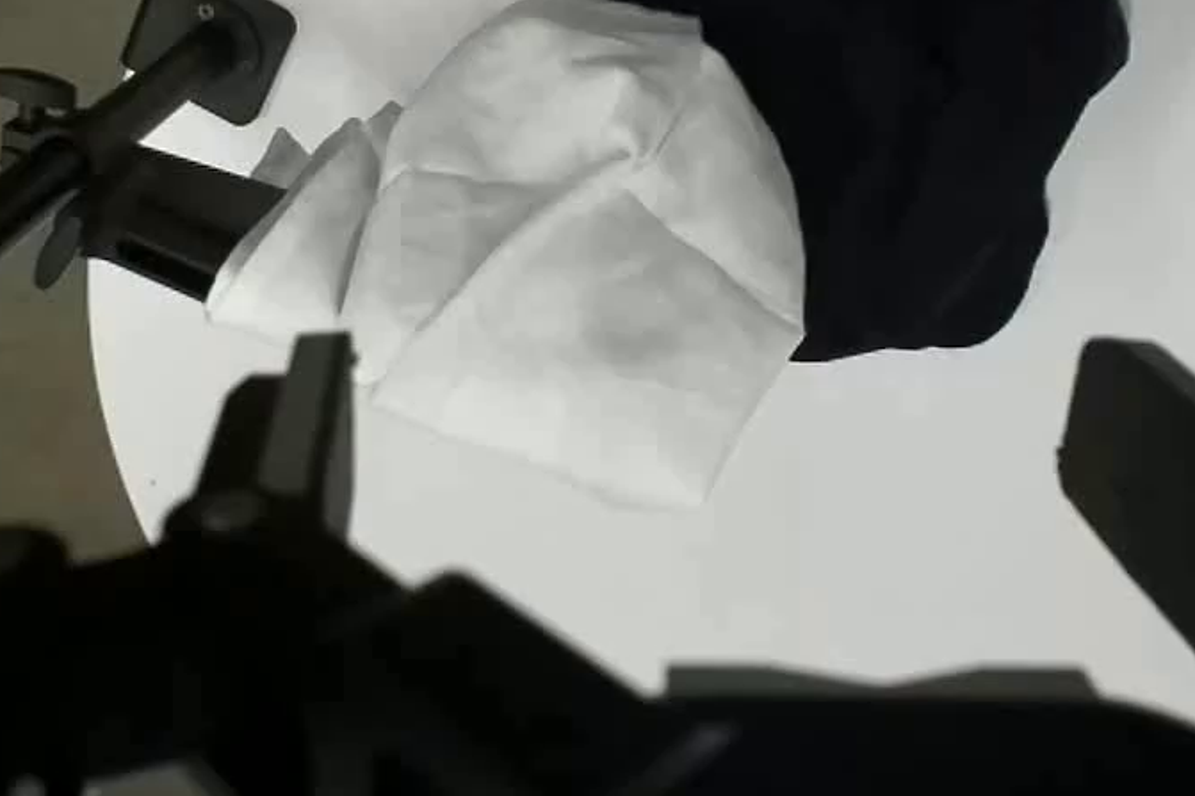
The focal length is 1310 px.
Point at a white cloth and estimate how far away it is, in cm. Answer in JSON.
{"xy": [533, 225], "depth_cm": 53.4}
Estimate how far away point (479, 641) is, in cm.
9.3
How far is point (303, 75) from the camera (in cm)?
77.2
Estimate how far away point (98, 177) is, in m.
0.554
